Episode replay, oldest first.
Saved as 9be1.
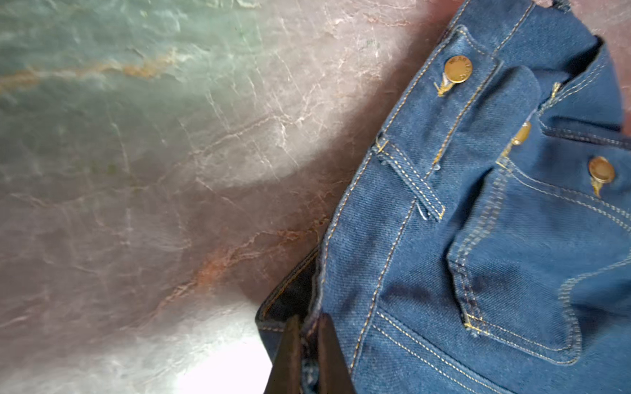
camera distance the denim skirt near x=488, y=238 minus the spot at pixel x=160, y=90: 37 mm
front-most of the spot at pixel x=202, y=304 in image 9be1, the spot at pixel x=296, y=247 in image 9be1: The spot at pixel x=202, y=304 in image 9be1
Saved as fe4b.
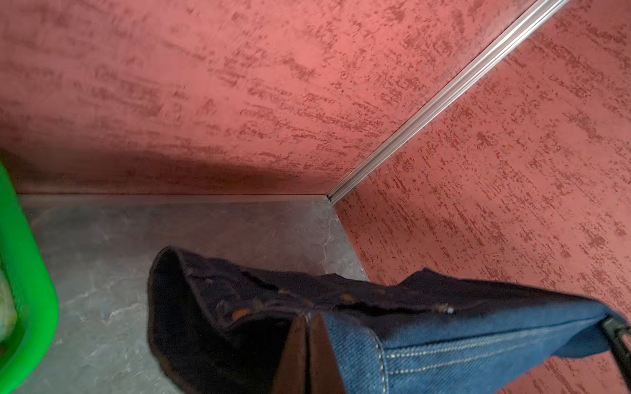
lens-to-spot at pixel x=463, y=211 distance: 647 mm
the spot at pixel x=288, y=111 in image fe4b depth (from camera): 435 mm
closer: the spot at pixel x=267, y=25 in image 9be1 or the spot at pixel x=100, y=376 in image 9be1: The spot at pixel x=100, y=376 in image 9be1
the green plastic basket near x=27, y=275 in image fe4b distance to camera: 224 mm
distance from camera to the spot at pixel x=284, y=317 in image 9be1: 125 mm
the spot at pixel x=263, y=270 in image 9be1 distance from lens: 134 mm
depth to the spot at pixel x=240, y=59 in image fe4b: 314 mm
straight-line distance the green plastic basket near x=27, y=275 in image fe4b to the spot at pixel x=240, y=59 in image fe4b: 312 mm
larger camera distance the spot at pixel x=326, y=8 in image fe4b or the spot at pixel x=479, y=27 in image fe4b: The spot at pixel x=479, y=27 in image fe4b
